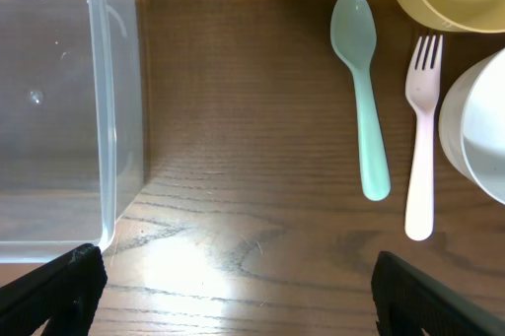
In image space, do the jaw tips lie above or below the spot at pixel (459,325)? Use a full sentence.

The jaw tips appear above the spot at pixel (459,325) in the camera image.

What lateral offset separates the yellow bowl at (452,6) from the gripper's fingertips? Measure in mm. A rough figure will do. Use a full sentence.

The off-center distance of the yellow bowl from the gripper centerline is 161 mm to the right.

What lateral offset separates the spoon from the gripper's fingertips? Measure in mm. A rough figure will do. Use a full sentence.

The off-center distance of the spoon from the gripper centerline is 87 mm to the right.

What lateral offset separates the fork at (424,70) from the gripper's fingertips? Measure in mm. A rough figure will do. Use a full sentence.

The off-center distance of the fork from the gripper centerline is 144 mm to the right.

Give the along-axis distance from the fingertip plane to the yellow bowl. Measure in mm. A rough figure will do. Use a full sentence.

Looking down the gripper's axis, the fingertips are behind the yellow bowl by 191 mm.

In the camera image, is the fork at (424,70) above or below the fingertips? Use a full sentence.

The fork at (424,70) appears above the fingertips in the camera image.

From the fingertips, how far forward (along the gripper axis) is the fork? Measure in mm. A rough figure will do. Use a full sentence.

Moving straight along its axis, the tool tip reaches the level of the fork after 177 mm.

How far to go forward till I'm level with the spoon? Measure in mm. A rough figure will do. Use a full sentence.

Measured along the approach axis, the fingertips are short of the spoon by 181 mm.

